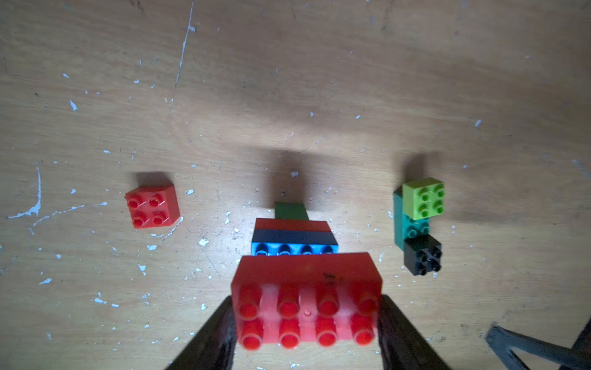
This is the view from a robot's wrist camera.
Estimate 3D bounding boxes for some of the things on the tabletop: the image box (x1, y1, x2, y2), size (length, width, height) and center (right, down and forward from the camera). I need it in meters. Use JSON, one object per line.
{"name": "stacked toy brick tower", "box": [394, 178, 445, 275], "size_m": [0.096, 0.037, 0.042], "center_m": [0.129, 0.038, 0.223]}

